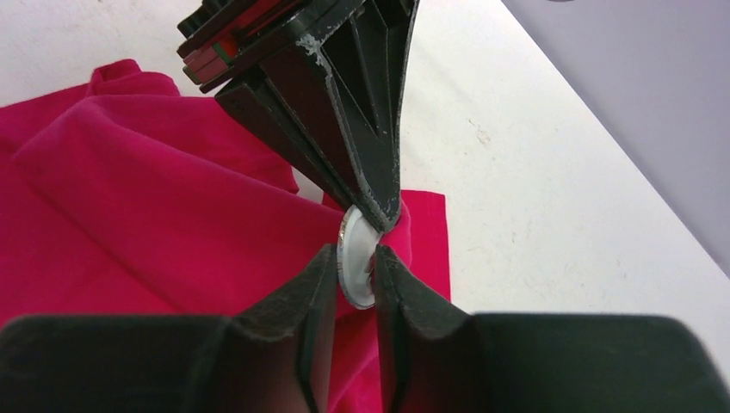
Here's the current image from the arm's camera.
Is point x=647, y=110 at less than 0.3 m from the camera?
no

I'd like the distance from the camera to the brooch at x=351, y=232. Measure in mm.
138 mm

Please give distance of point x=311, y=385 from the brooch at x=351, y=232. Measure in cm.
7 cm

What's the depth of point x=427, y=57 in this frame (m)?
0.42 m

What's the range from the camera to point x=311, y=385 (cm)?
7 cm

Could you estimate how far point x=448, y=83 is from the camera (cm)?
42 cm

